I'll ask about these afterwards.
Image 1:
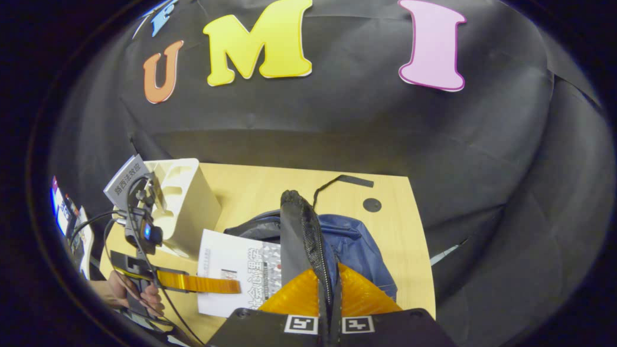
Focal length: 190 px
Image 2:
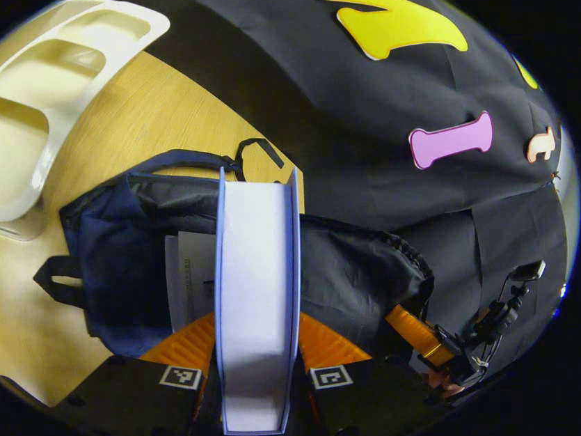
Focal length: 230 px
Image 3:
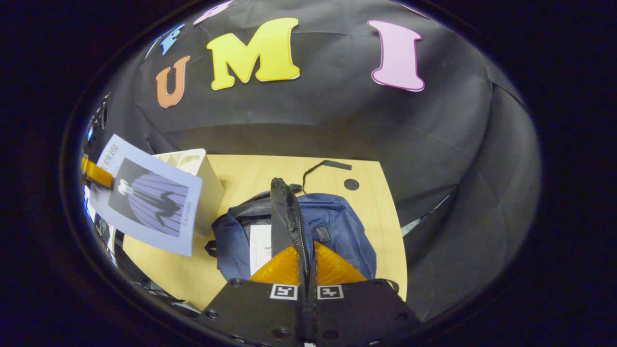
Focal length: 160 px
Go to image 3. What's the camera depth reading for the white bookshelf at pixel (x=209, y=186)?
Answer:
43.2 cm
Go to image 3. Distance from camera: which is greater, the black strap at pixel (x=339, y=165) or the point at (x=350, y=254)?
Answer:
the black strap at pixel (x=339, y=165)
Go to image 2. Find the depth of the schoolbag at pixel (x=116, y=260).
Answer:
17.1 cm
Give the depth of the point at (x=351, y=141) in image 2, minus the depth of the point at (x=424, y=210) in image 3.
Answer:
-20.7 cm
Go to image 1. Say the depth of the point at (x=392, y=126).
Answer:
48.1 cm
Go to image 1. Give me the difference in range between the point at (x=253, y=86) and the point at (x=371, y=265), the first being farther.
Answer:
17.6 cm
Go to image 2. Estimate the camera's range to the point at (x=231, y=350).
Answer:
8.7 cm
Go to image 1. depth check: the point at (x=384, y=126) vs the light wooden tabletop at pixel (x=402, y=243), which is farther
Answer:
the point at (x=384, y=126)
